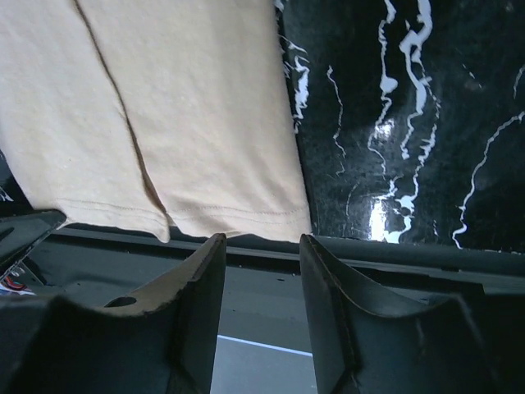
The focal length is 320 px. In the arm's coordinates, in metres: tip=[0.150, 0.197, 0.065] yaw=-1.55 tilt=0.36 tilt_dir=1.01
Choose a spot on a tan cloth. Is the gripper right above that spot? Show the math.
Tan cloth: pixel (195, 67)
Where the gripper would land: (288, 183)
Error right in the image ≈ -0.051 m
Error up in the image ≈ 0.060 m
Image right, in the arm's axes = (cos(yaw), sin(yaw)) = (cos(-1.55), sin(-1.55)) = (0.021, -1.000)
Image up, in the arm's axes = (-sin(yaw), cos(yaw)) = (1.000, 0.021)
Move = error right · image right + error up · image up = -0.051 · (0.021, -1.000) + 0.060 · (1.000, 0.021) = (0.059, 0.052) m
Goal = tip + move = (0.150, 0.197) + (0.059, 0.052) = (0.209, 0.249) m
Distance to move = √(0.059² + 0.052²) = 0.079 m
Lined up (within 0.02 m)? 0.079 ≥ 0.02, so no
